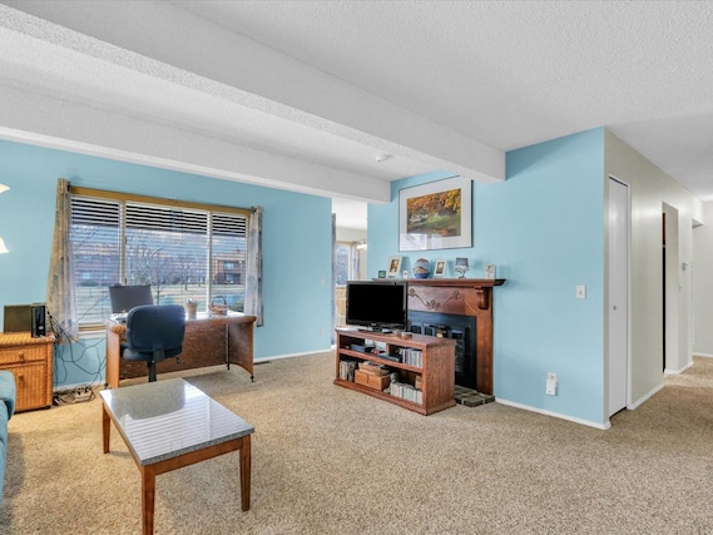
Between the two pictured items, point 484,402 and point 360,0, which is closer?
point 360,0

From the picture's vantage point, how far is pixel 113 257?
415cm

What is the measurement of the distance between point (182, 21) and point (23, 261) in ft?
10.8

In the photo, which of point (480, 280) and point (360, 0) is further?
point (480, 280)

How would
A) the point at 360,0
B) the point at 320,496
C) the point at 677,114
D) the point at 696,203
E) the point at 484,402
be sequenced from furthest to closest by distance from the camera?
the point at 696,203 → the point at 484,402 → the point at 677,114 → the point at 320,496 → the point at 360,0

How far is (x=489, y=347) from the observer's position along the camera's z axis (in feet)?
12.7

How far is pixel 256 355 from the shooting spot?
17.1 ft

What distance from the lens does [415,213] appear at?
15.8 ft

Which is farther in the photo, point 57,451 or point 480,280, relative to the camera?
point 480,280

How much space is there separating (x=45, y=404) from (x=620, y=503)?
4.40 m

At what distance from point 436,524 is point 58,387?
3.99 metres

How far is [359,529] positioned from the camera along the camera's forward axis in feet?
5.89

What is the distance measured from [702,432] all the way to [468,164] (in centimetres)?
289

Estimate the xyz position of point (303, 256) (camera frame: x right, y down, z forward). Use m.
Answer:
(-0.82, -0.17, 5.73)

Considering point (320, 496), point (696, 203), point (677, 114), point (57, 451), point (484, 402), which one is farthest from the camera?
point (696, 203)

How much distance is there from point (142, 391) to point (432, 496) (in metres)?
1.96

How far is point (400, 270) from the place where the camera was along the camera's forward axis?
4869mm

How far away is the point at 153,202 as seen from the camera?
171 inches

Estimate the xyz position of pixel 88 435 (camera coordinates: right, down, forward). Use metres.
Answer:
(-2.04, 1.28, 2.76)

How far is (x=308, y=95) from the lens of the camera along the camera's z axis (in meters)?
2.30

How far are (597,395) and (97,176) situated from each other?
17.5 ft

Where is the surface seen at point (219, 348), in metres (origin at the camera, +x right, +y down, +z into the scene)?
(-1.77, 1.05, 4.76)

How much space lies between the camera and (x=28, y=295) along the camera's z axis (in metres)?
3.67
